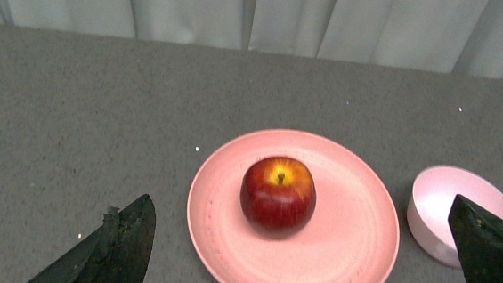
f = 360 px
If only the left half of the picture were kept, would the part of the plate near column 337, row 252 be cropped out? yes
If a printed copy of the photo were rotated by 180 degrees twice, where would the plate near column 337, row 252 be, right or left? right
